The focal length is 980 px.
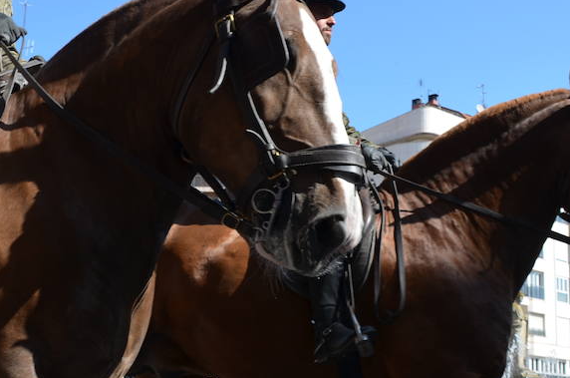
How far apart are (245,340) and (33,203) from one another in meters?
2.53

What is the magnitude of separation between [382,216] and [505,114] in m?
1.23

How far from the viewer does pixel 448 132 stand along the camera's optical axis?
20.3 ft

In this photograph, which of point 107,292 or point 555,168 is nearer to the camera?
point 107,292

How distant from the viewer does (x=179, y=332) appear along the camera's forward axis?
5.73 m

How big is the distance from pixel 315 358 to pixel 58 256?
7.16 feet

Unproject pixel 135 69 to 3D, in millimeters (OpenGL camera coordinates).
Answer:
(-519, 414, -3374)

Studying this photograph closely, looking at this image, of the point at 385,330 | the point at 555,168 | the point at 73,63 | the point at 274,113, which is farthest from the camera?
the point at 555,168

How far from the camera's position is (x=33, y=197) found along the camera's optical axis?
10.2ft

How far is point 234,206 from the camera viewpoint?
3.01 meters

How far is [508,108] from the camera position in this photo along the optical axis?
6016 mm

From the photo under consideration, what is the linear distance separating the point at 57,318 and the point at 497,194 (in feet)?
11.2

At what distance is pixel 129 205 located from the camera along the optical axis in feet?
10.4

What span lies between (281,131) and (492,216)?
9.32ft

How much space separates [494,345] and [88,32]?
253 centimetres

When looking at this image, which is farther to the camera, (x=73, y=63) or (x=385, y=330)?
(x=385, y=330)

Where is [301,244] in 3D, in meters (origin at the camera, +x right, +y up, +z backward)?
(0.04, -0.15, -2.74)

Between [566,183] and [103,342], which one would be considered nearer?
[103,342]

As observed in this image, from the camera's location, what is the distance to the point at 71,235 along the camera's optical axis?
303 cm

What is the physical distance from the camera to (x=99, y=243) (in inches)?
120

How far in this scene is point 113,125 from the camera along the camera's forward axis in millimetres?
3327

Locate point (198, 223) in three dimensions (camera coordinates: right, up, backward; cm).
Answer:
(-52, -21, -585)

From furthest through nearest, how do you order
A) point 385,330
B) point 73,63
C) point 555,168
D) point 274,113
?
point 555,168, point 385,330, point 73,63, point 274,113
